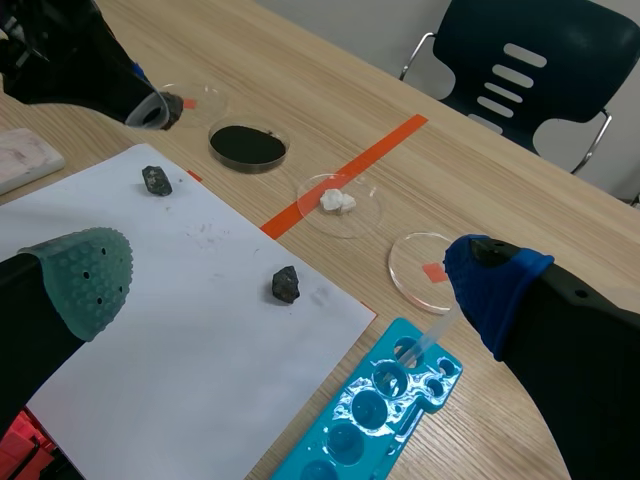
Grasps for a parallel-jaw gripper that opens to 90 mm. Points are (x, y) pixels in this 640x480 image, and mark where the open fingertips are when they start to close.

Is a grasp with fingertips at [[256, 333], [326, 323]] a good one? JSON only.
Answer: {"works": false, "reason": "misses"}

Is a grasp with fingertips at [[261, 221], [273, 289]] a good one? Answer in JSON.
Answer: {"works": false, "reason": "finger_hits_object"}

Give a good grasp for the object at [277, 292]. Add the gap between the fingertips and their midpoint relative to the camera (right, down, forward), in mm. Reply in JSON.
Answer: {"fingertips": [[258, 291], [307, 284]], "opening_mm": 42, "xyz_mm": [-36, 42, 330]}

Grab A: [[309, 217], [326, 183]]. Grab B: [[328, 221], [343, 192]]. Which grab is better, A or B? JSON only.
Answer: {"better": "B", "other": "slips"}

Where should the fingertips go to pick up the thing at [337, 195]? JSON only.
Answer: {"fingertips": [[310, 217], [349, 189]]}

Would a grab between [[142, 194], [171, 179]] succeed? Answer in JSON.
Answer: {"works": true}

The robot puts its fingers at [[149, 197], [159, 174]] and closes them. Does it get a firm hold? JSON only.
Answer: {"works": true}

